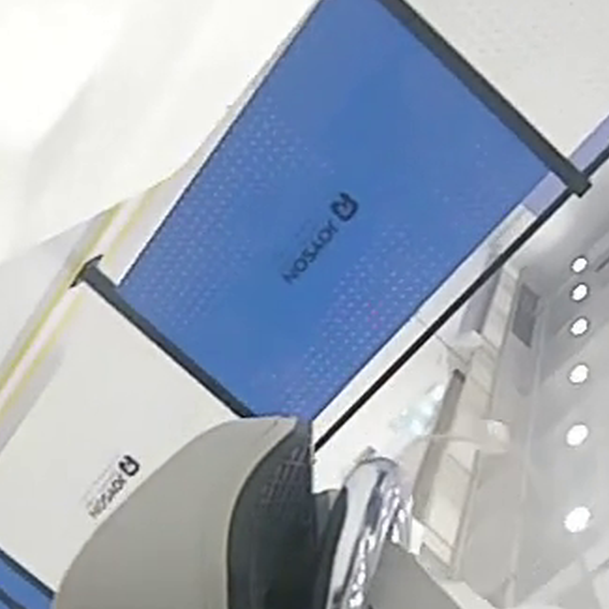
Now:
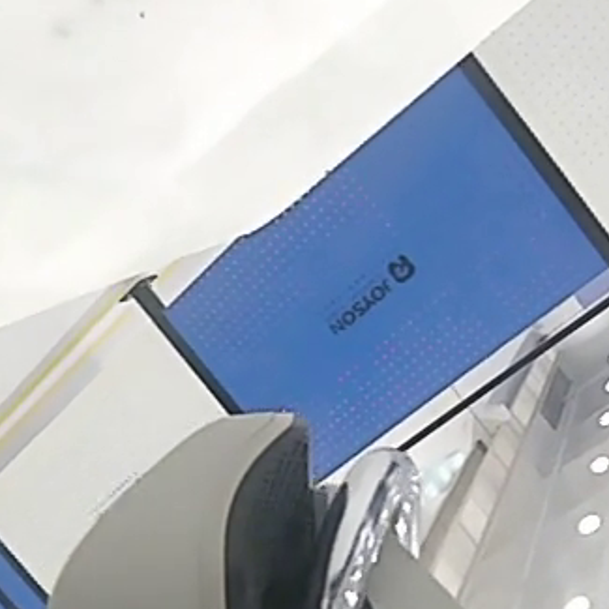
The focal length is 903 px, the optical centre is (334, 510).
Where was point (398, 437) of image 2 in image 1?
[370, 375]
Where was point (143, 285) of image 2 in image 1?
[90, 267]
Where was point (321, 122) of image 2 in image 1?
[204, 52]
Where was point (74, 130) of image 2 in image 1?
out of view
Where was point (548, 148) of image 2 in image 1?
[471, 60]
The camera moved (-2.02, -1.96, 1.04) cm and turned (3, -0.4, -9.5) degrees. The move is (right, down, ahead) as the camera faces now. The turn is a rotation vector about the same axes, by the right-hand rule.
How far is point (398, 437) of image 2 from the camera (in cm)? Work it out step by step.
Match in image 1: (370, 375)
Lens distortion: small
Corrected for the turn = (370, 375) rotated by (-3, 0.4, 9.5) degrees = (394, 431)
Parallax in y = 431 - 437 = -6 px, too small to triangulate
Depth: about 341.8 cm
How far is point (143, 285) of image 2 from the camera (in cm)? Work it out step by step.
Match in image 1: (90, 267)
Lens distortion: small
Corrected for the turn = (90, 267) rotated by (-3, 0.4, 9.5) degrees = (139, 282)
Parallax in x = 139 - 143 = -4 px, too small to triangulate
Depth: about 346.9 cm
